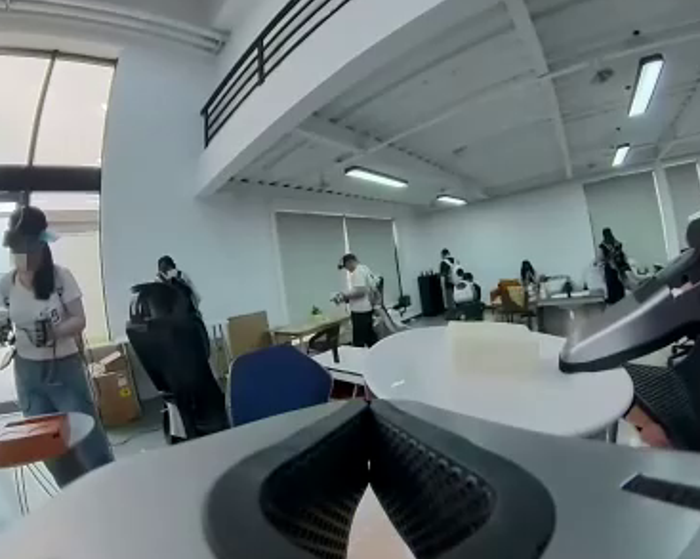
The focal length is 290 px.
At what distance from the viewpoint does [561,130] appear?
257.3 centimetres

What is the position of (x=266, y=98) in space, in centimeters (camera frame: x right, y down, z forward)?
(-71.5, -150.3, 209.5)

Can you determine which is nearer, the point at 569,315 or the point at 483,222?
the point at 569,315

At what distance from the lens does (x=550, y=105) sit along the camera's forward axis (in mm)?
2096

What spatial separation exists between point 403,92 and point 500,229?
162.73 inches

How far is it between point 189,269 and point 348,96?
8.910 feet

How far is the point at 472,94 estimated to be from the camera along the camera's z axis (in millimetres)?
2253

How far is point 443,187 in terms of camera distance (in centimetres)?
487.5

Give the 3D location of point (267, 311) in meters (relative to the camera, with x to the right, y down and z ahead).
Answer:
(-1.179, 0.472, 4.063)

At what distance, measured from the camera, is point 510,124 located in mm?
2861

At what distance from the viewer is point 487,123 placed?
2.836m

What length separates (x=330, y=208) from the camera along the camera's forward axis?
199.60 inches

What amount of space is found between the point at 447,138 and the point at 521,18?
2154mm

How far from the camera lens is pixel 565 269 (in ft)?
15.563

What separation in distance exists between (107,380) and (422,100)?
380.8 centimetres

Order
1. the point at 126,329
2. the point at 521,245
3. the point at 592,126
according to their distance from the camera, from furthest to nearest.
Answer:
the point at 521,245
the point at 592,126
the point at 126,329

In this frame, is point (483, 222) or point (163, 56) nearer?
point (163, 56)

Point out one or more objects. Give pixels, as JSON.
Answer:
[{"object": "plate", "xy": [485, 371]}]
